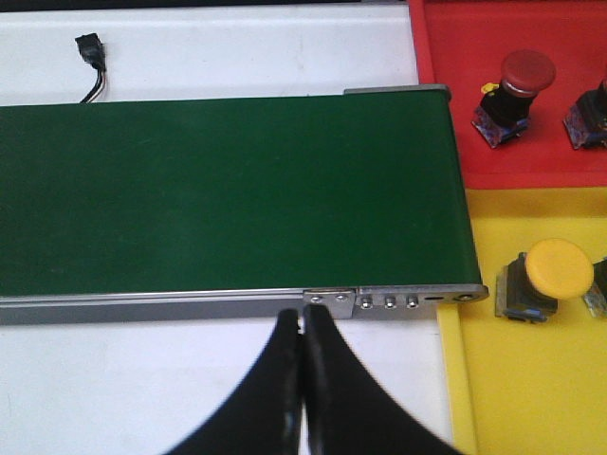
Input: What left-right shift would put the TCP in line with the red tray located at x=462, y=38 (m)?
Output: right by 0.152m
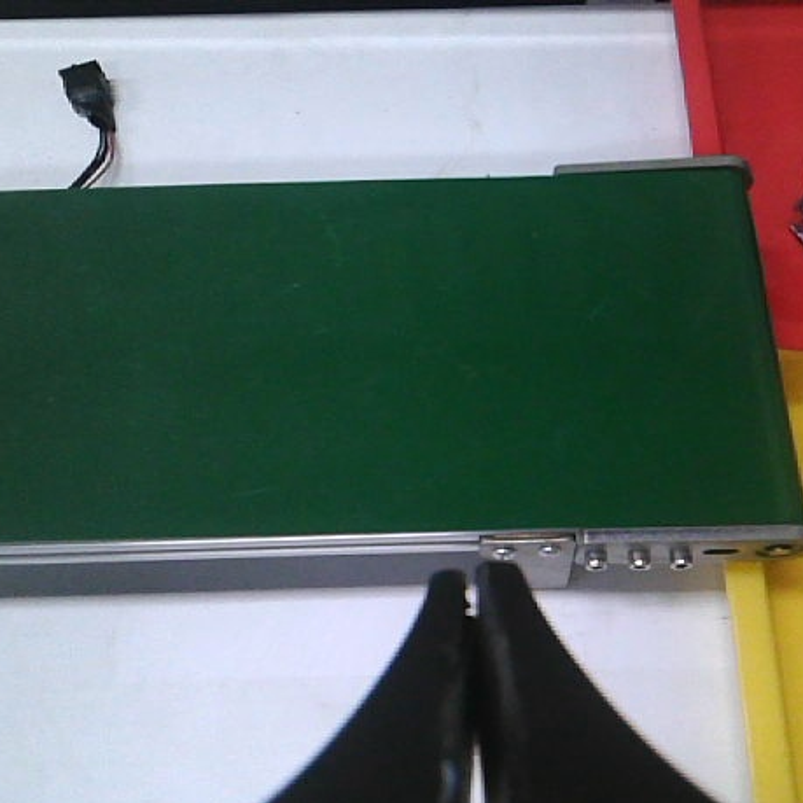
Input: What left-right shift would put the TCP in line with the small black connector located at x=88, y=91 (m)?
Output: left by 0.204m
